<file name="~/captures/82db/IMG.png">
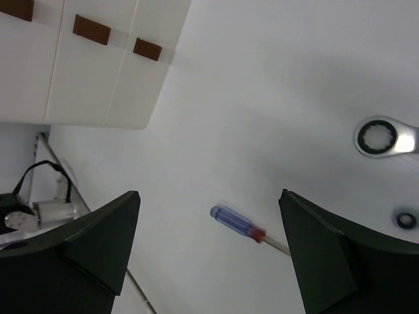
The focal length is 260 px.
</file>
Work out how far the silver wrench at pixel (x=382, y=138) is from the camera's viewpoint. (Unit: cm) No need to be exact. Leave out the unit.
21
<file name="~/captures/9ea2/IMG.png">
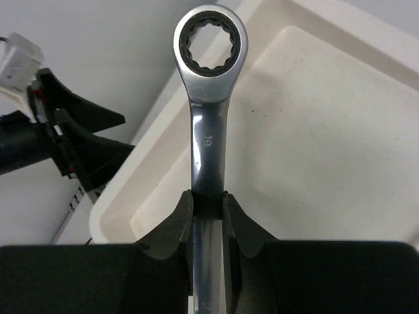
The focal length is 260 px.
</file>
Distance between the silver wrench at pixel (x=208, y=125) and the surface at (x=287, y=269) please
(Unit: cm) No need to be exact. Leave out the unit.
9
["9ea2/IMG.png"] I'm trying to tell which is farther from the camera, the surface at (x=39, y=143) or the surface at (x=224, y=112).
surface at (x=39, y=143)
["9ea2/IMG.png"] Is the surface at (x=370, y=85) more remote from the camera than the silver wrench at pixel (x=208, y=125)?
yes
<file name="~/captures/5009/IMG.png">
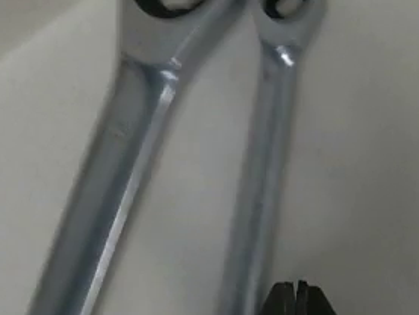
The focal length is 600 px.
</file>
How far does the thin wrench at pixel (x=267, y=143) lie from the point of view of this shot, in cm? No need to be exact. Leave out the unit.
16
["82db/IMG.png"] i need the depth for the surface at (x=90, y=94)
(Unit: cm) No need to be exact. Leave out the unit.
33
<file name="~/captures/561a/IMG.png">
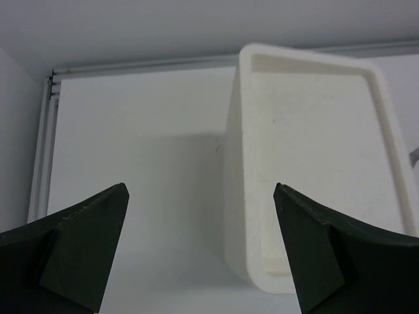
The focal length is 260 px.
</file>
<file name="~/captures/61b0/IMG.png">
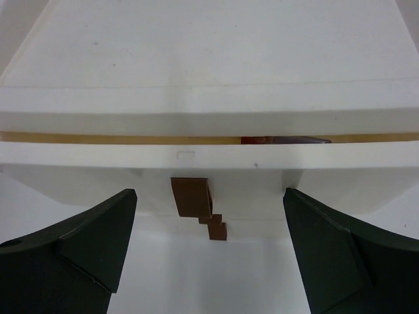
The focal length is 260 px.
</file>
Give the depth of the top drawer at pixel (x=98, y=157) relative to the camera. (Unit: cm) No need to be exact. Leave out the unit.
12
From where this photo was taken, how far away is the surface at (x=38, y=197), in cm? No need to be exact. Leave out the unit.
38
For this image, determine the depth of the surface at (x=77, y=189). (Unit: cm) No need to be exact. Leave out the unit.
16
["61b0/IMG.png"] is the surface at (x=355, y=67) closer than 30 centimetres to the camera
yes
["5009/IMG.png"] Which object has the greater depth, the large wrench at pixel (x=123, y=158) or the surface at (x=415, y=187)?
large wrench at pixel (x=123, y=158)
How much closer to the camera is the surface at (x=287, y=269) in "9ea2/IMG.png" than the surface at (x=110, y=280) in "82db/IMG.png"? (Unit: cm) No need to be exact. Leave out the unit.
7
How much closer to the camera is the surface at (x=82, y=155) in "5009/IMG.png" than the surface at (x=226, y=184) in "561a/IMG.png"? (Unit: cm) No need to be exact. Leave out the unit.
33
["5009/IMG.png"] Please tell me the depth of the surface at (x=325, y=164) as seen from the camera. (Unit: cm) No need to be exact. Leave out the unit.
15
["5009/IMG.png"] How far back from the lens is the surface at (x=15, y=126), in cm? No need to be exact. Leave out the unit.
19
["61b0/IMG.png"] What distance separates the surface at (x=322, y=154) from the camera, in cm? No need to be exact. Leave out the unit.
12
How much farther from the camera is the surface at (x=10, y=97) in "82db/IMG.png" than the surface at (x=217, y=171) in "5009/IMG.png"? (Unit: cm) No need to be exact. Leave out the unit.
11
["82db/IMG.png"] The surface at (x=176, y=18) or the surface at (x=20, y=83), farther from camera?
surface at (x=176, y=18)
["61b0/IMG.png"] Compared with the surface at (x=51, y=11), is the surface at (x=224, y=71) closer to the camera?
yes
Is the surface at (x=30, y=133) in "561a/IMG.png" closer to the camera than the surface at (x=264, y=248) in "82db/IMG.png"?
no
